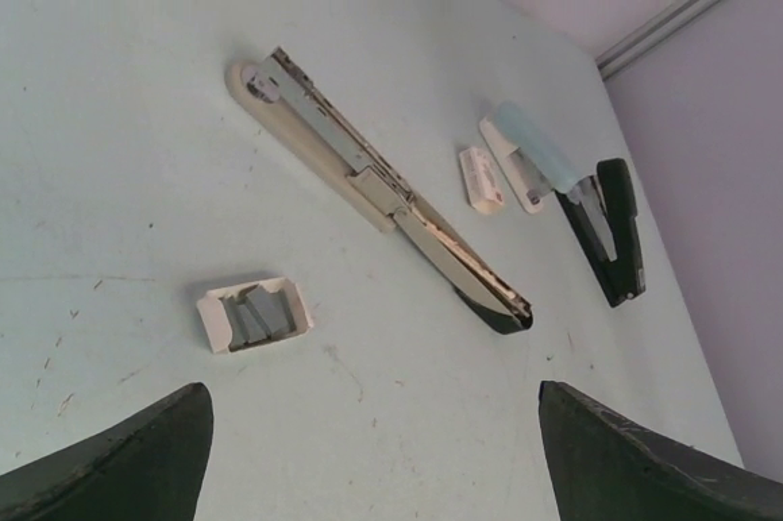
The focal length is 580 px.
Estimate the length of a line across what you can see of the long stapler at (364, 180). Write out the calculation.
Real span ≈ 27.8 cm
Endpoints: (246, 62), (515, 331)
Apparent span = √((515 − 246)² + (331 − 62)²) = 380 px
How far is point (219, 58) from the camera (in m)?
0.378
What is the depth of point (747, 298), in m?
0.759
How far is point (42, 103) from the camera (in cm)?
29.1
